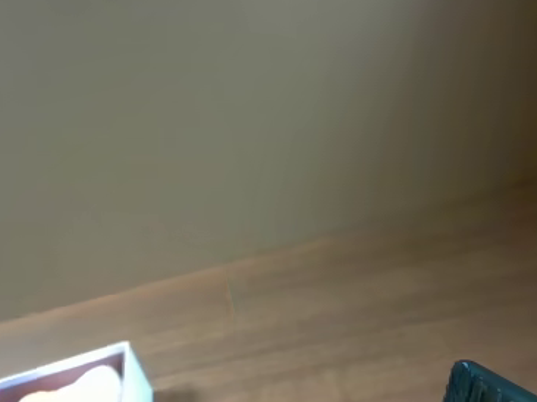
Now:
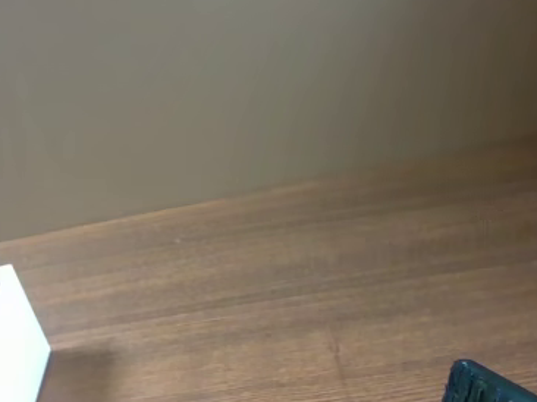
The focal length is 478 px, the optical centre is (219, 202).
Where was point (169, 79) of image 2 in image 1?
[209, 177]
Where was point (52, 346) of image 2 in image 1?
[153, 389]
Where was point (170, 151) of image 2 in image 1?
[213, 226]
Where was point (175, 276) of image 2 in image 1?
[228, 329]
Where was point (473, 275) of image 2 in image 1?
[435, 325]
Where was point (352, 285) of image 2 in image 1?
[353, 335]
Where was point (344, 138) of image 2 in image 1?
[344, 205]
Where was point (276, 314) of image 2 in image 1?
[302, 359]
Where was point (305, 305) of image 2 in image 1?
[321, 352]
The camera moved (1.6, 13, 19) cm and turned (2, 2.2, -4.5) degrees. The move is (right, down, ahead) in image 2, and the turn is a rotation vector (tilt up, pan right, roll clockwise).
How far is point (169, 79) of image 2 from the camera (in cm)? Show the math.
Same point in image 1: (209, 177)
Lens distortion: small
Without the rotation = (209, 177) rotated by (-2, -2.2, 4.5) degrees = (192, 192)
Shift in y = 192 - 79 = 113 px
Pixels from centre = 192 - 202 = -10 px
Depth = (focal length × move down - pixels from centre × move ahead) / shift = (478 × 13 - (-10) × 19) / 113 = (6214 - (-190)) / 113 = 6404 / 113 = 56.7 cm
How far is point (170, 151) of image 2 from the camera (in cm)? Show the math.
Same point in image 1: (213, 226)
Lens distortion: small
Without the rotation = (213, 226) rotated by (-2, -2.2, 4.5) degrees = (192, 242)
Shift in y = 242 - 151 = 91 px
Pixels from centre = 242 - 202 = 40 px
Depth = (focal length × move down - pixels from centre × move ahead) / shift = (478 × 13 - 40 × 19) / 91 = (6214 - 760) / 91 = 5454 / 91 = 59.9 cm
